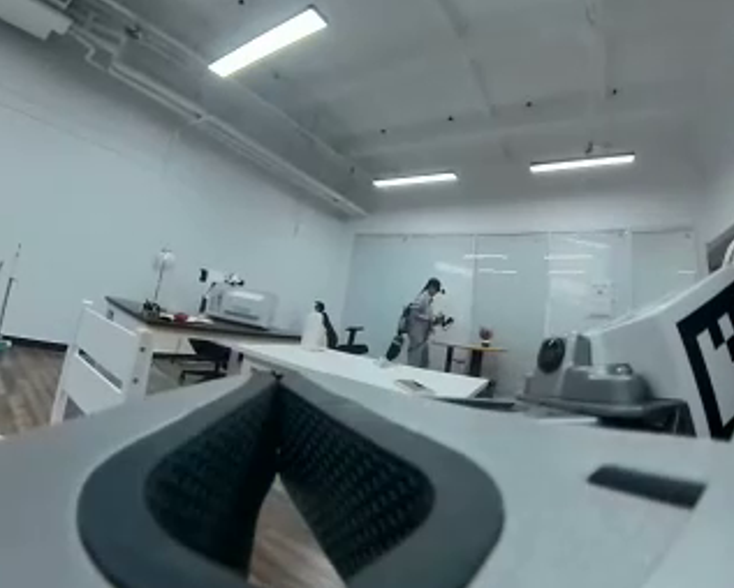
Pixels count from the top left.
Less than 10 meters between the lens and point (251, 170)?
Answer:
yes
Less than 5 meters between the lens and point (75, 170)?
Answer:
yes
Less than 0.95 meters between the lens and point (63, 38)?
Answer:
no
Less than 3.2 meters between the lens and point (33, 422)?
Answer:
yes
